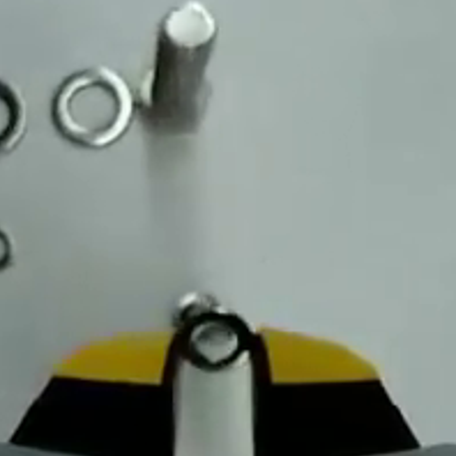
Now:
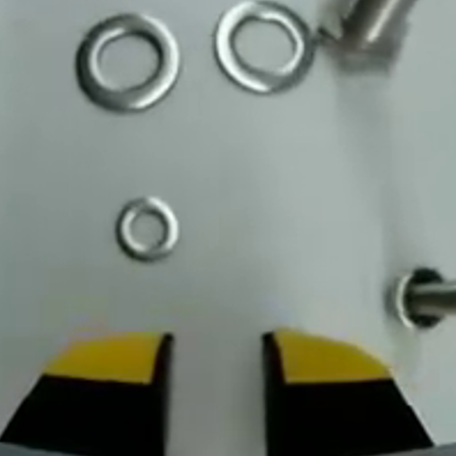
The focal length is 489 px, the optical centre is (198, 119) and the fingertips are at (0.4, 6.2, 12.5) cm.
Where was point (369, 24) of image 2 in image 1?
[166, 99]
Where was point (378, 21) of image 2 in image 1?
[172, 98]
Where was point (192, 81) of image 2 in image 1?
[36, 134]
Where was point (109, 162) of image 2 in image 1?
out of view
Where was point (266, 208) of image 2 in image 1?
[84, 238]
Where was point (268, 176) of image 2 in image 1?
[87, 213]
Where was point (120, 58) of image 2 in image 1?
out of view
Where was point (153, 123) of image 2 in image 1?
[4, 166]
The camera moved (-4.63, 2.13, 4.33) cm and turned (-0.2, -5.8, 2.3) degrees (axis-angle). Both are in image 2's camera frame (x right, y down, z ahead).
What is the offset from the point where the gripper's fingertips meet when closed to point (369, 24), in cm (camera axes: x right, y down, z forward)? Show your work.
In image 1: (166, 99)
Lens distortion: noticeable, but triangulation still works here
With the camera's turn undone = (166, 99) rotated by (0.2, 5.8, -2.3) degrees = (215, 98)
Shift in x = 215 - 369 = -154 px
Pixels from centre = 215 - 198 = 17 px
Depth = (focal length * move right - pixels from centre * move ahead) / shift = (489 * (-4.63) - 17 * 4.33) / (-154) = (-2264.07 - 73.61) / (-154) = -2337.68 / (-154) = 15.2 cm
Right of the camera ≈ 5.6 cm
Down from the camera ≈ -3.1 cm
From the fingertips = (right, down, depth) - fingertips = (5.6, -3.1, 15.2) - (0.4, 6.2, 12.5) = (5.2, -9.3, 2.7) cm
If I closed now, would that point be between the fingertips? no
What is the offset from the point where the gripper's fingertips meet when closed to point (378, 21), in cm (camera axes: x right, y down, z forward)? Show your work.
In image 1: (172, 98)
Lens distortion: noticeable, but triangulation still works here
With the camera's turn undone = (172, 98) rotated by (0.2, 5.8, -2.3) degrees = (221, 96)
Shift in x = 221 - 378 = -157 px
Pixels from centre = 221 - 198 = 23 px
Depth = (focal length * move right - pixels from centre * move ahead) / shift = (489 * (-4.63) - 23 * 4.33) / (-157) = (-2264.07 - 99.59) / (-157) = -2363.66 / (-157) = 15.1 cm
Right of the camera ≈ 5.9 cm
Down from the camera ≈ -3.2 cm
From the fingertips = (right, down, depth) - fingertips = (5.9, -3.2, 15.1) - (0.4, 6.2, 12.5) = (5.5, -9.4, 2.6) cm
If I closed now, would that point be between the fingertips? no
